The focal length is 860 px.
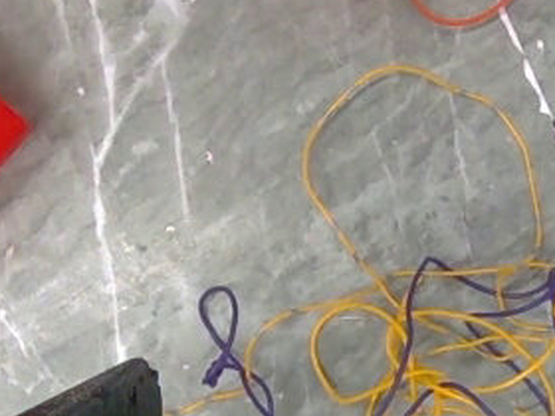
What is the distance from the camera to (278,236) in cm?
32.4

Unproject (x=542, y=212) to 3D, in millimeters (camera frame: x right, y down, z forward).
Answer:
(103, 2, 322)

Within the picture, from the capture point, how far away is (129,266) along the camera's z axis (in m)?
0.324

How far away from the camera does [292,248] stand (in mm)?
324

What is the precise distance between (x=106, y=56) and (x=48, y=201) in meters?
0.056

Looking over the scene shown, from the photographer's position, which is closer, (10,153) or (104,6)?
(10,153)

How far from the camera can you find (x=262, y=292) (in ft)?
1.059

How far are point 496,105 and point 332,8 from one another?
0.072 metres

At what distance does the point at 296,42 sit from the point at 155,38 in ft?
0.165

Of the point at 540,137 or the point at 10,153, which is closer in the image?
the point at 10,153

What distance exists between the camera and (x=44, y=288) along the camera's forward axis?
324mm

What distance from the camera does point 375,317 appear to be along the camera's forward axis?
0.321 m

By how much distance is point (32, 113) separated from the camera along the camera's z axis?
1.078 feet

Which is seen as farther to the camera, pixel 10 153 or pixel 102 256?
pixel 102 256

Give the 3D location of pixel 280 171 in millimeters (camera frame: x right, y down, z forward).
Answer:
(3, -13, 326)

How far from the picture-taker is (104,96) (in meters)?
0.329

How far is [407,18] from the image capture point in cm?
32.9

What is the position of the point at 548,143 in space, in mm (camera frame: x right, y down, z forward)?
(105, -26, 324)

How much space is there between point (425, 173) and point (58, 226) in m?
0.134

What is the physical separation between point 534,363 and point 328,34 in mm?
148

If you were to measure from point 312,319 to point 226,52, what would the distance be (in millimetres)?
103
